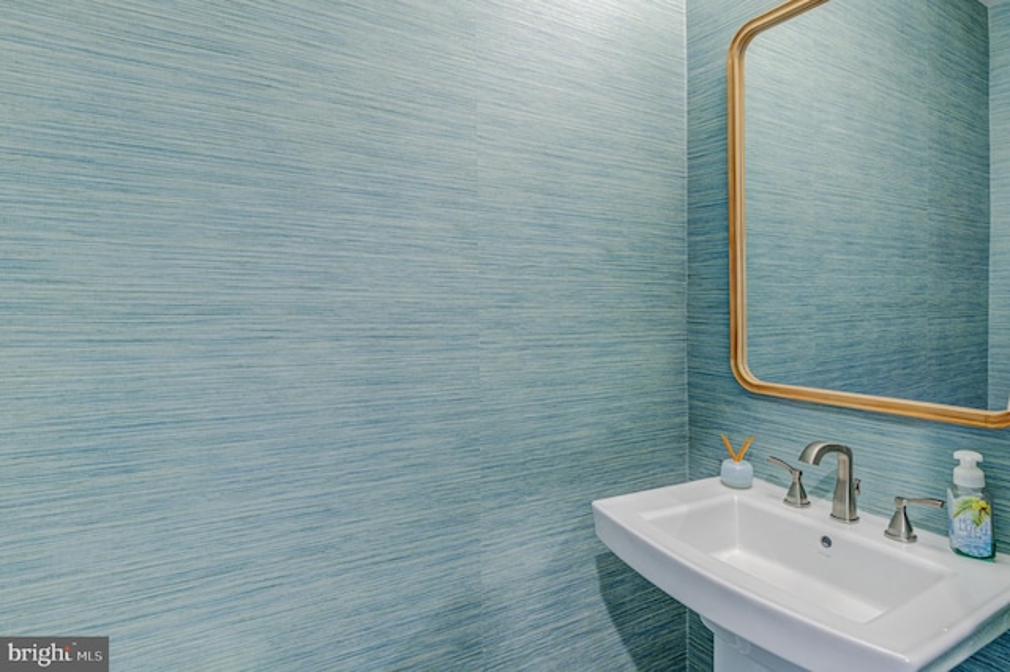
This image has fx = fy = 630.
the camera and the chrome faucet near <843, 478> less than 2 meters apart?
yes
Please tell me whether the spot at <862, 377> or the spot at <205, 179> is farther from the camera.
the spot at <862, 377>
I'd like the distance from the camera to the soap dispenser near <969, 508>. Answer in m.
0.997 meters
